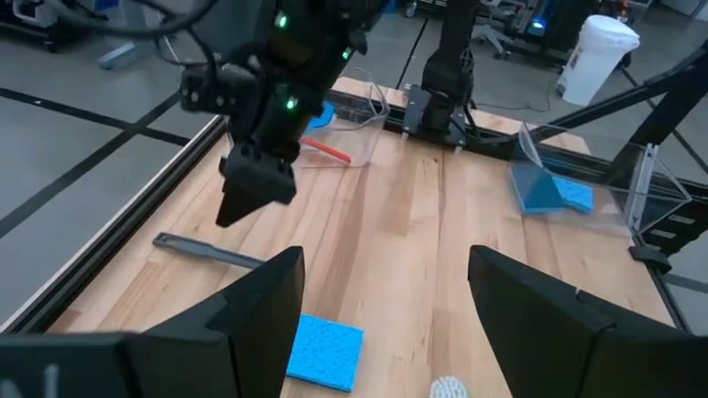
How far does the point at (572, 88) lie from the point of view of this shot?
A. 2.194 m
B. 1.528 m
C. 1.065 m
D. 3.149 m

D

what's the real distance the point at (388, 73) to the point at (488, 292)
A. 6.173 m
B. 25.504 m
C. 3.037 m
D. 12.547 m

C

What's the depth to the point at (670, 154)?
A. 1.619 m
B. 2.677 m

B

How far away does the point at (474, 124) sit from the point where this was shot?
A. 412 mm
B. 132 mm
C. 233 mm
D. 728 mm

D

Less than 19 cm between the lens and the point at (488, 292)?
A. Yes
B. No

A

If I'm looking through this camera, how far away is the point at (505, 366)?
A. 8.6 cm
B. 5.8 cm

A

